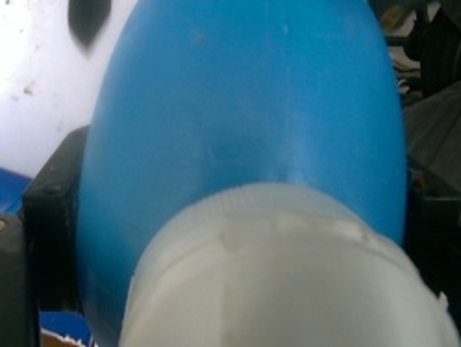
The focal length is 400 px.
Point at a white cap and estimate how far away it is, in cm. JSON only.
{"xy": [267, 271], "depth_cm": 4.8}
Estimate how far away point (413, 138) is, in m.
0.450
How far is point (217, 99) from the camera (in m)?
0.069
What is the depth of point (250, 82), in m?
0.069
